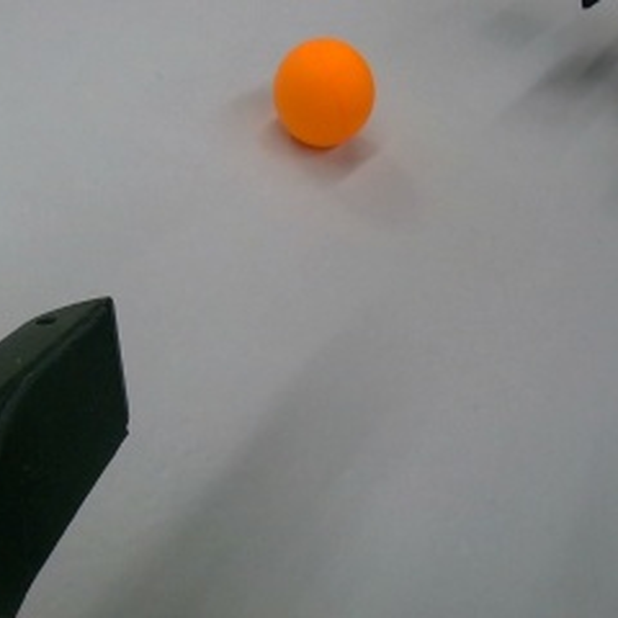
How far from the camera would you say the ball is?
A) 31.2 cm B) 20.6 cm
B
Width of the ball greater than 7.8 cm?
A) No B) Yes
A
